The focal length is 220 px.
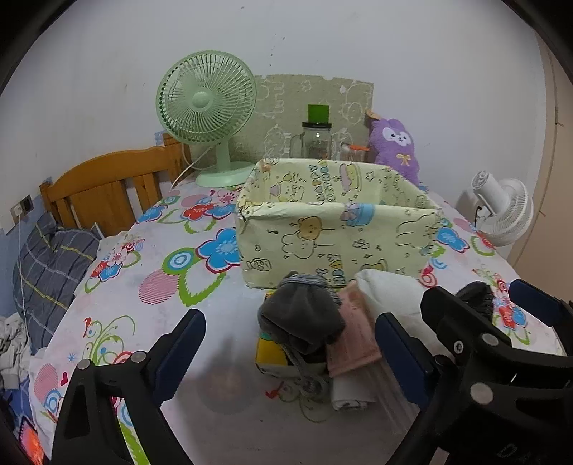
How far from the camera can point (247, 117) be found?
393 mm

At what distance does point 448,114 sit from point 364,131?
34.6 cm

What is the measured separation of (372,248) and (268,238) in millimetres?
93

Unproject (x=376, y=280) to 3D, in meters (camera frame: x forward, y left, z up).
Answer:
(0.154, -0.065, -0.022)

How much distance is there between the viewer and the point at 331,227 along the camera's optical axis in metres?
0.179

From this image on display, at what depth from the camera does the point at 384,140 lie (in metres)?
0.498

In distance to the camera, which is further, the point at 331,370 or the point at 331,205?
the point at 331,205

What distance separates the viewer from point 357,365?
130 mm

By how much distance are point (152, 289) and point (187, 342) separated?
7.11 inches

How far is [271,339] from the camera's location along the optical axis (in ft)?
0.503

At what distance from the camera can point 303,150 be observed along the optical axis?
48.6cm

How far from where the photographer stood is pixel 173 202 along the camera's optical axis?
0.424 m

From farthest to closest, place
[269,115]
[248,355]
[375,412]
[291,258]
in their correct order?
1. [269,115]
2. [291,258]
3. [248,355]
4. [375,412]

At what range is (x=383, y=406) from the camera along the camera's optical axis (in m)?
0.125

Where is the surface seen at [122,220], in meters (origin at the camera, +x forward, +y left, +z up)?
(0.692, 0.666, 0.117)

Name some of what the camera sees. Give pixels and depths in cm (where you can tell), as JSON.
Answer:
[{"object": "green desk fan", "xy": [207, 111], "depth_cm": 34.3}, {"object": "grey sock", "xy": [299, 316], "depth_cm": 13.4}, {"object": "yellow packet", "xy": [269, 352], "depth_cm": 14.6}, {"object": "glass jar", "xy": [317, 144]}, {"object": "purple plush toy", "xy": [395, 148], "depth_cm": 48.6}, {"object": "folded white cloth", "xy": [390, 293], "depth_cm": 14.3}]

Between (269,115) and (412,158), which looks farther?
(269,115)

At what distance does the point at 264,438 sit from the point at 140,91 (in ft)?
2.802
